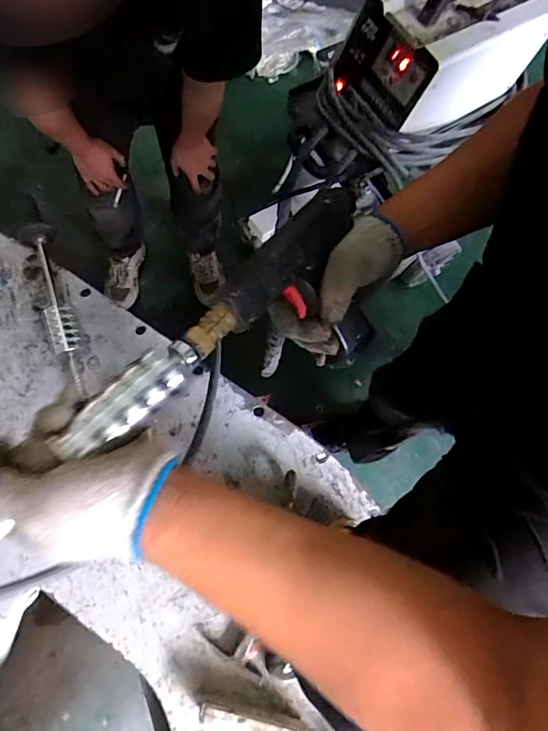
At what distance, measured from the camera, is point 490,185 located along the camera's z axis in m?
0.474

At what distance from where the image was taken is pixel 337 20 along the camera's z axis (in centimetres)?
174.8

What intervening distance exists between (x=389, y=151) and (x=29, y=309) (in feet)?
2.604

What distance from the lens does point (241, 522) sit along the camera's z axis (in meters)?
0.299

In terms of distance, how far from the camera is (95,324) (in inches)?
36.89

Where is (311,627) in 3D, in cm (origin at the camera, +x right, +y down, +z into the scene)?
(2.1, 15.3, 27.8)

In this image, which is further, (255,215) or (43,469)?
(255,215)

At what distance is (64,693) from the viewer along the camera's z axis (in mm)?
1161

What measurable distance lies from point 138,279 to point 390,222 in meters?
1.129

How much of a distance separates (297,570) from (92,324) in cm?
78.7

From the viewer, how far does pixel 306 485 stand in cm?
88.1

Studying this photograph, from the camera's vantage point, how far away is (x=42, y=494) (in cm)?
27.2

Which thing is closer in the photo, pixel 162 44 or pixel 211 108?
pixel 162 44

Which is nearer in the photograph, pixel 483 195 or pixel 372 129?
pixel 483 195

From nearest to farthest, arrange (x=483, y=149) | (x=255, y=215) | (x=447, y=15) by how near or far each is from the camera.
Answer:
(x=483, y=149), (x=447, y=15), (x=255, y=215)

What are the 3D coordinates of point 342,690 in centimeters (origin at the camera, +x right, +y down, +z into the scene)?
(3.8, 18.5, 27.3)

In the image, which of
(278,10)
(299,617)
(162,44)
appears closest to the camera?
(299,617)

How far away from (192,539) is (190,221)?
1.127 m

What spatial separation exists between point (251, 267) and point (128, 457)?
186 mm

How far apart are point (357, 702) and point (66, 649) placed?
4.031ft

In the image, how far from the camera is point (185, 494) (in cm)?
30.0

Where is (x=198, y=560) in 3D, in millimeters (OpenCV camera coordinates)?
(-48, 120, 287)

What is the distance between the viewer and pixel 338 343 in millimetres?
460
